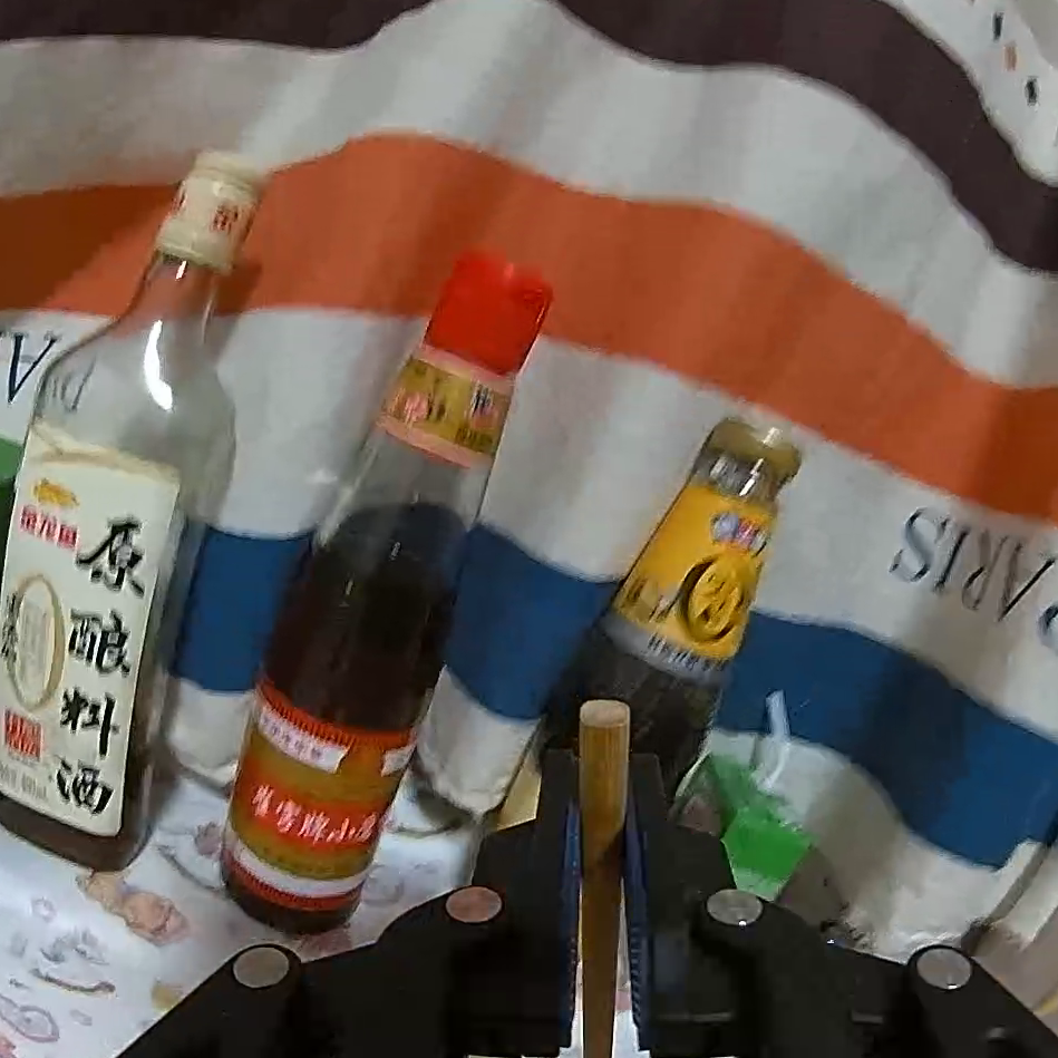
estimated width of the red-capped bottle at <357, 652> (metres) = 0.052
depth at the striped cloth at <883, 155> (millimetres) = 210
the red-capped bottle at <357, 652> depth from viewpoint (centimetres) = 21.4
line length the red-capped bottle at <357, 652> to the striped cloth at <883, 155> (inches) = 10.6
